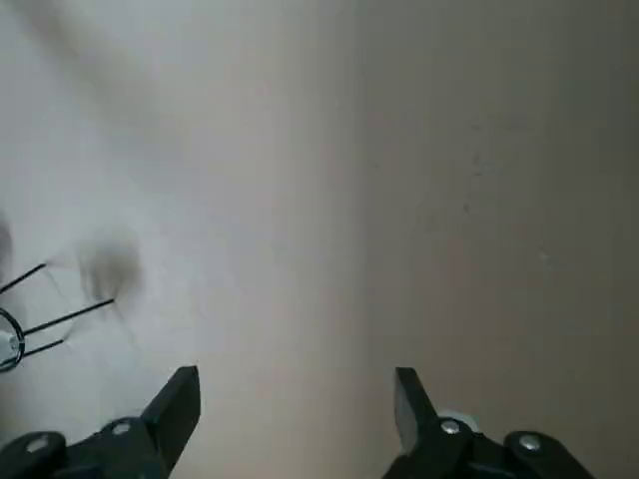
Input: Order the surface at (399, 387) and the surface at (513, 26) by distance to the camera: which is closest?
Output: surface at (399, 387)
Input: Given 90 cm, is the surface at (317, 66) nearer the camera than that? Return a boolean.
Output: true
Input: Length of the straight line joining the surface at (337, 291) and the surface at (399, 387), in centimetres?
Output: 38.1
Input: How far away from the viewer does the surface at (127, 127) sit, in centimetres?
Output: 49.9
Input: Tell me which of the surface at (597, 369) and the surface at (166, 401) is more distant from the lens.
Output: surface at (597, 369)
Input: camera to the surface at (337, 291) distance pls
Report lengths in centimetres.
Output: 51.5
